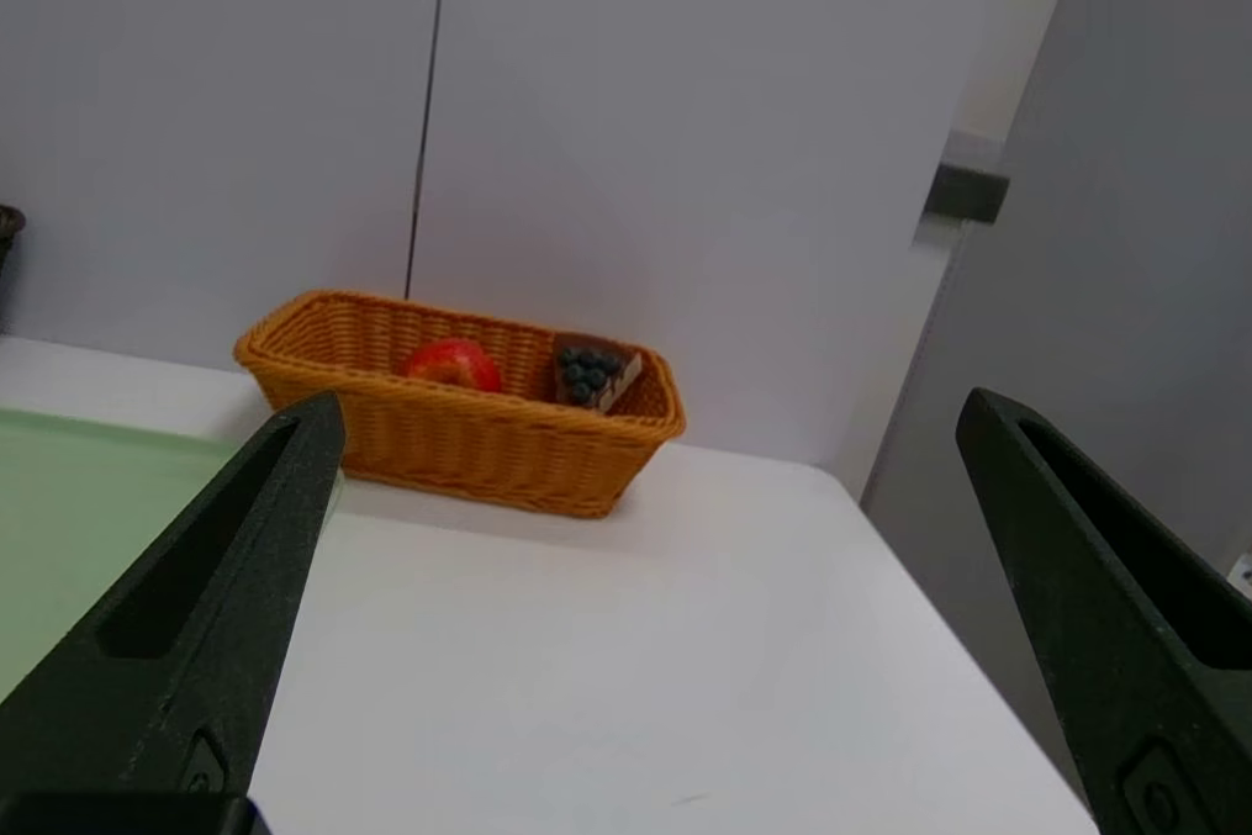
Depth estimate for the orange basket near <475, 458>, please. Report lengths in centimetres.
52.9 centimetres
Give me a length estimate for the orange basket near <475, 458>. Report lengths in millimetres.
264 millimetres
